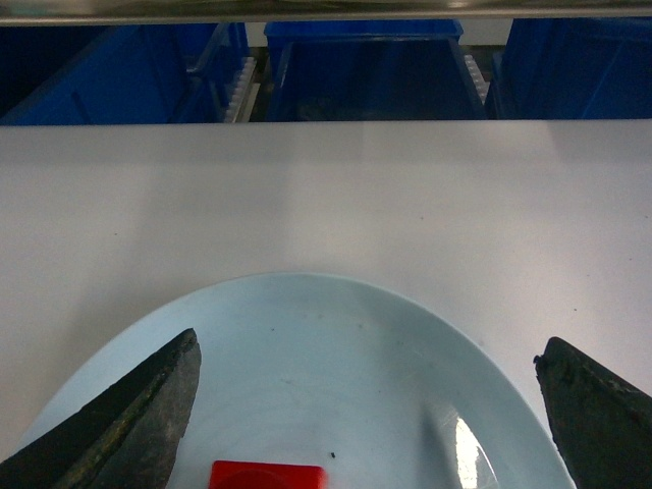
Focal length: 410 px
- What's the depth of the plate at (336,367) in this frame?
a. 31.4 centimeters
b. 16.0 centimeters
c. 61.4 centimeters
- b
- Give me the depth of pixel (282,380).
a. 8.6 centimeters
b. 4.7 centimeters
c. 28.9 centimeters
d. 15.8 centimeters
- d
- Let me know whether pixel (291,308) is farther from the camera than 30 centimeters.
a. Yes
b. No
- b
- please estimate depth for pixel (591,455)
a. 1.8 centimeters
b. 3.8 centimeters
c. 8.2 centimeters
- c
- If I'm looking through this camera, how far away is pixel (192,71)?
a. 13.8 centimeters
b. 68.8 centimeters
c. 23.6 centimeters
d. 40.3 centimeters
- b
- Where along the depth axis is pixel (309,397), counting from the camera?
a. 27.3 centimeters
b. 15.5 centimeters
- b
